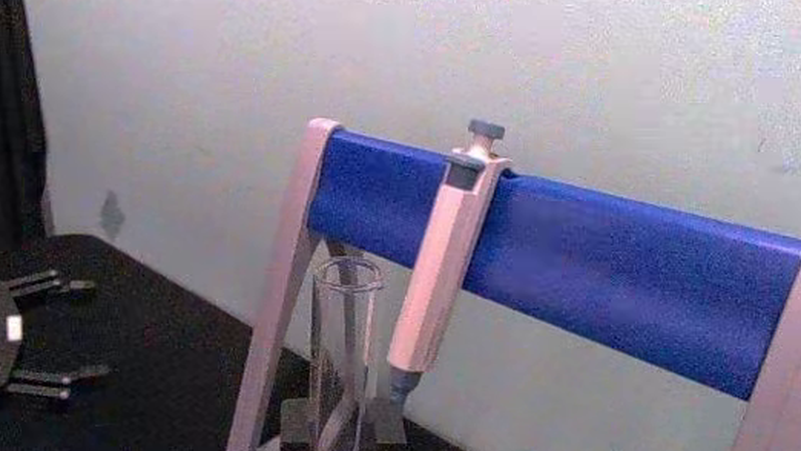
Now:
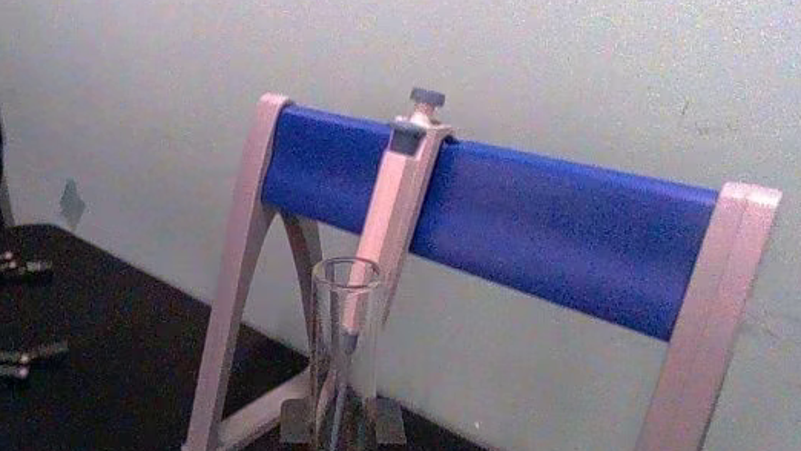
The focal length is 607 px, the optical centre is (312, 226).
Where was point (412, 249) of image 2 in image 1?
[465, 285]
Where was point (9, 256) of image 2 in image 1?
[54, 274]
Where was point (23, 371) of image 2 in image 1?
[65, 393]
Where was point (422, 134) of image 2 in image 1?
[481, 167]
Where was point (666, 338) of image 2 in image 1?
[745, 397]
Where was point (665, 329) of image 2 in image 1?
[743, 386]
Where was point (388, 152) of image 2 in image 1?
[444, 185]
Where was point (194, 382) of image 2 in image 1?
[231, 404]
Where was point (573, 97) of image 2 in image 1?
[635, 130]
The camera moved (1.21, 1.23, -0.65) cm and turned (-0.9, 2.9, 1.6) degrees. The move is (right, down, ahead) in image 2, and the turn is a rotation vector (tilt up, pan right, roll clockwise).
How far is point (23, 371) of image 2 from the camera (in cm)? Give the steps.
In image 1: (65, 393)
Lens distortion: small
Corrected for the turn = (65, 393) rotated by (0.9, -2.9, -1.6) degrees = (34, 394)
Shift in y = 394 - 371 = 23 px
Pixels from centre = 394 - 226 = 168 px
Depth = (focal length * move down - pixels from centre * move ahead) / shift = (607 * 1.23 - 168 * (-0.65)) / 23 = (746.61 - (-109.2)) / 23 = 855.81 / 23 = 37.2 cm
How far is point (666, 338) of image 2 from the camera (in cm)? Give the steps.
In image 1: (745, 397)
Lens distortion: small
Corrected for the turn = (745, 397) rotated by (0.9, -2.9, -1.6) degrees = (703, 370)
Shift in x = 703 - 666 = 37 px
Pixels from centre = 703 - 312 = 391 px
Depth = (focal length * move right - pixels from centre * move ahead) / shift = (607 * 1.21 - 391 * (-0.65)) / 37 = (734.47 - (-254.15)) / 37 = 988.62 / 37 = 26.7 cm
